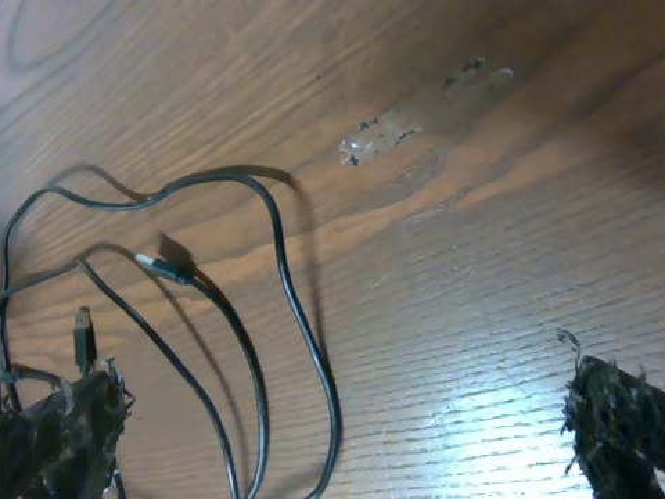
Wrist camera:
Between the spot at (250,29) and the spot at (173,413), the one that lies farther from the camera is the spot at (173,413).
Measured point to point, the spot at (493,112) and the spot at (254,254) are 5.5 inches apart.
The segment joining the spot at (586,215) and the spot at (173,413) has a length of 10.3 inches.
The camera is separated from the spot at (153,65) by 10.9 inches.
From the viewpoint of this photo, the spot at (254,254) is 9.7 inches away.
